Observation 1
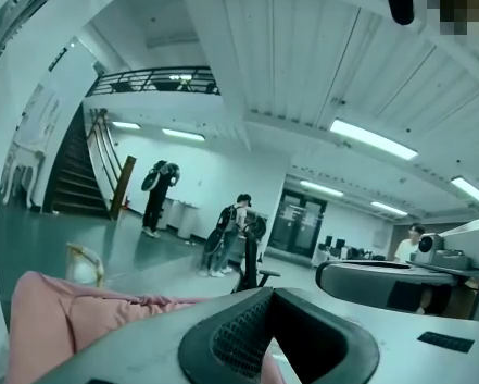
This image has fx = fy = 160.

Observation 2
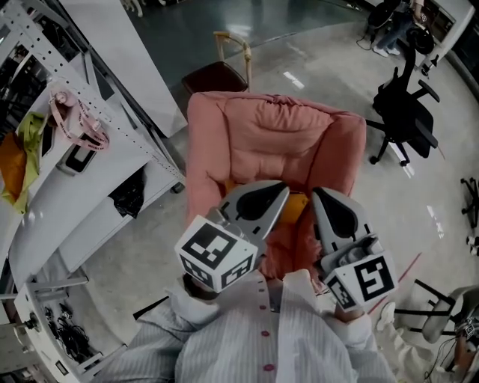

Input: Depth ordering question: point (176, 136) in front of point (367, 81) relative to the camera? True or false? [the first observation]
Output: false
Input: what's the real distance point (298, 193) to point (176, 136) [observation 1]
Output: 3.73 metres
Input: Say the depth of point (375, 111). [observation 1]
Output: 1.62 metres
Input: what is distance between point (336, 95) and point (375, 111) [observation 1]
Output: 0.58 metres
